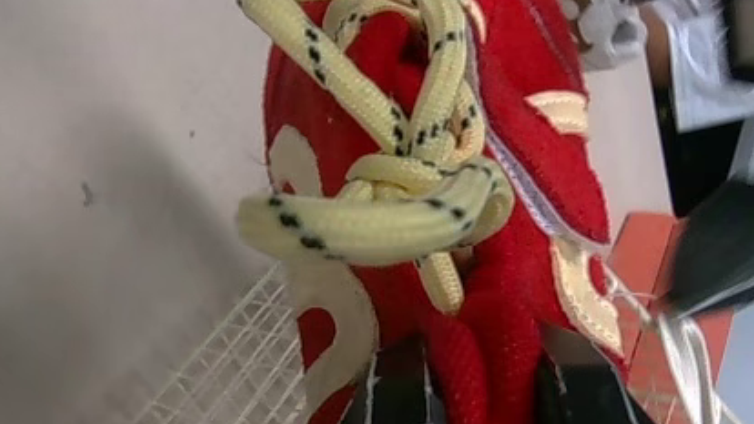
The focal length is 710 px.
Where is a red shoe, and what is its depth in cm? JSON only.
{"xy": [436, 212], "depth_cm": 6.8}
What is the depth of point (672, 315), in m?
0.163
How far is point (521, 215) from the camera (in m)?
0.096
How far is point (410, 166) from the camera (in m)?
0.076
